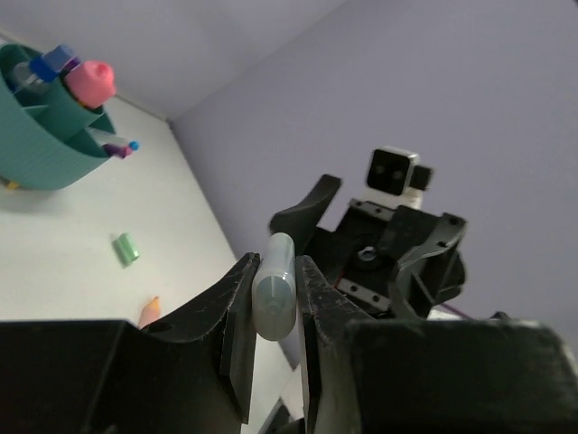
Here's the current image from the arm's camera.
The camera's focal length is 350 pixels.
[request] Please identify which of the surface at <292, 216> and the surface at <322, 70> is nearest the camera.
[reply] surface at <292, 216>
[request] how far away is the surface at <79, 292> from the camera in this shot
[meters] Number only.
[reply] 0.403
[request] Seen from the camera, which is farther off, the surface at <541, 394> or the surface at <224, 88>?
[reply] surface at <224, 88>
[request] Depth-wise, the surface at <284, 312> or the surface at <173, 23>: which comes first?
[reply] surface at <284, 312>
[request] Give me the direct distance from the surface at <284, 312> to the surface at <173, 23>. [meters] Number only.
[reply] 0.747
